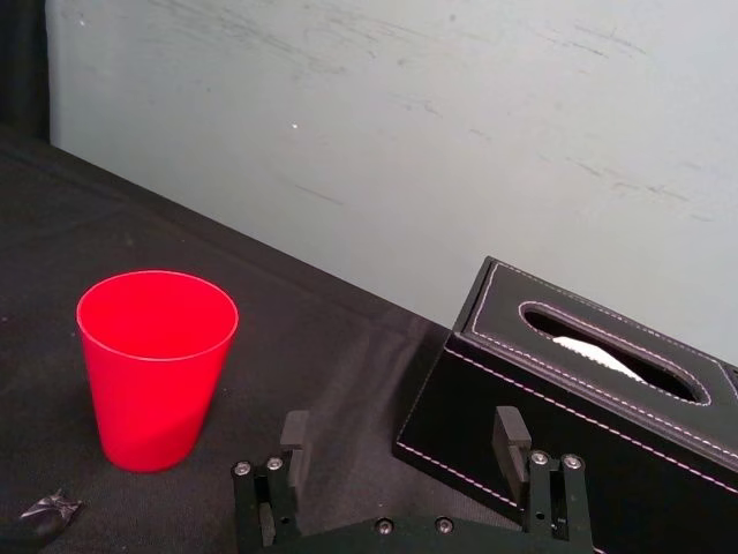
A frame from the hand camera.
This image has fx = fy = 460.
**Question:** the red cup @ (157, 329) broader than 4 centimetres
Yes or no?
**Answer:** Yes

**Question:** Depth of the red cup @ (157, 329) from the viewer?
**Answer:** 23.3 centimetres

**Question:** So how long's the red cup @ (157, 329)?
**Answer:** 9.3 centimetres

